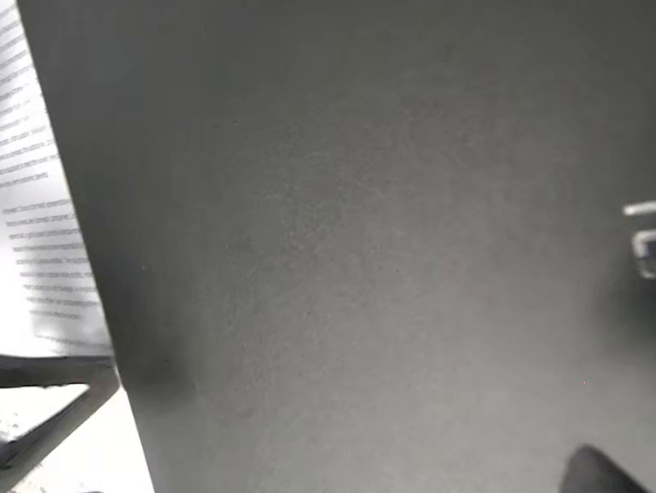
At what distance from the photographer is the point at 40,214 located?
0.261 metres

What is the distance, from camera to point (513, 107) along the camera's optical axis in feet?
0.405

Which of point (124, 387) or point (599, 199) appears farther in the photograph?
point (124, 387)

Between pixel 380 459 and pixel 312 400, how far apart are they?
25 mm

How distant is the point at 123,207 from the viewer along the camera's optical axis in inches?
8.41

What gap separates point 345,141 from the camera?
15.0 cm

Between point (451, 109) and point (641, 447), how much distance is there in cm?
7.6

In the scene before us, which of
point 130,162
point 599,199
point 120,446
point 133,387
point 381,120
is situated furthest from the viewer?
point 120,446

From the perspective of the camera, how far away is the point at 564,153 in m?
0.121

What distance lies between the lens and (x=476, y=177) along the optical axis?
0.437 feet

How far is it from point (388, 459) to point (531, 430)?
0.045 meters

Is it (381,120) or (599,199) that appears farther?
(381,120)

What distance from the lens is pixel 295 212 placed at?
0.548ft

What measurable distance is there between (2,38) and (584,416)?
25.9 centimetres

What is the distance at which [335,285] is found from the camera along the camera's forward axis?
16.7 centimetres

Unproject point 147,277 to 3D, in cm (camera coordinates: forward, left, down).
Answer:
(21.8, 7.0, 1.0)

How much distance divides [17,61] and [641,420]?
0.254m

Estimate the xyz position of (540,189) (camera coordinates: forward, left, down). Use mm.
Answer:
(126, -44, -12)

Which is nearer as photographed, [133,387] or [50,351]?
[133,387]

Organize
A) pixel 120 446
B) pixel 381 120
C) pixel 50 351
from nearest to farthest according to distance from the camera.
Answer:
1. pixel 381 120
2. pixel 120 446
3. pixel 50 351

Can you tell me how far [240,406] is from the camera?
0.206 metres

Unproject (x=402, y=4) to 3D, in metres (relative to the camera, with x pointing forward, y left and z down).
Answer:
(0.129, -0.017, -0.053)

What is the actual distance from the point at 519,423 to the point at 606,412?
0.066 feet
